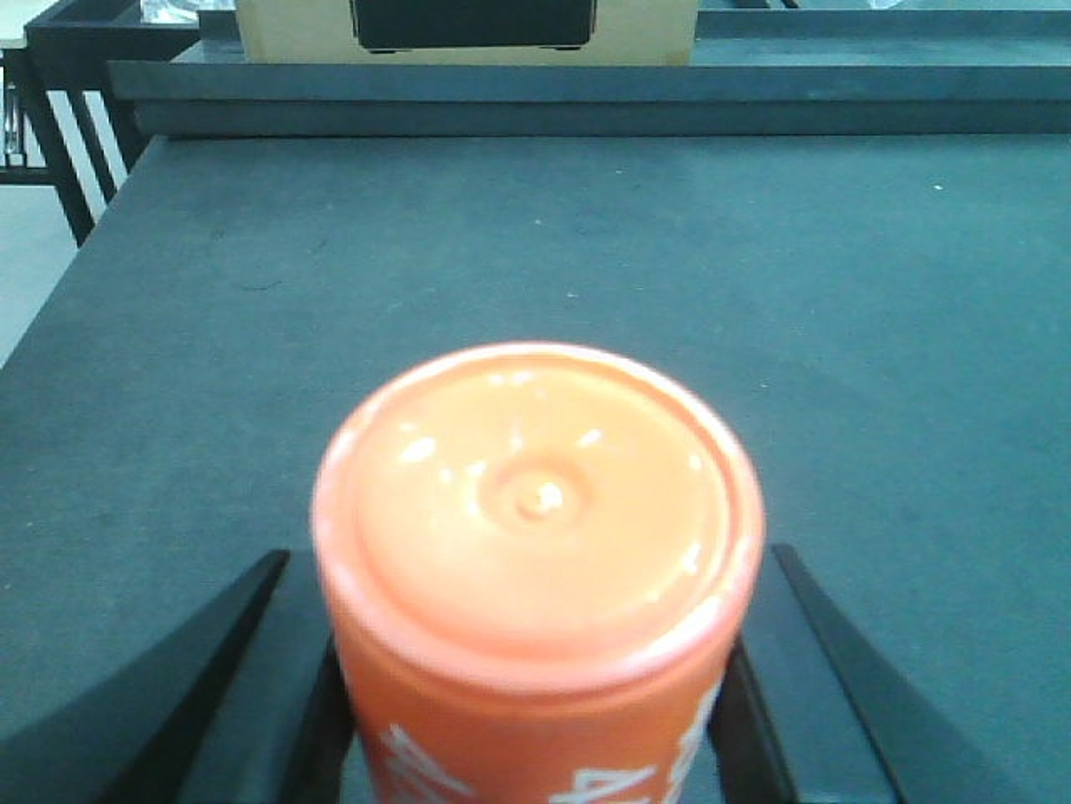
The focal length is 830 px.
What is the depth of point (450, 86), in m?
0.85
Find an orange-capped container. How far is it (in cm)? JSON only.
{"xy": [538, 515], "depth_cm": 9.0}
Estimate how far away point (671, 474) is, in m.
0.10
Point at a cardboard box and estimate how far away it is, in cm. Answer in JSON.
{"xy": [285, 32], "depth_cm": 82.9}
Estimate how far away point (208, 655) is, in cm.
8.5
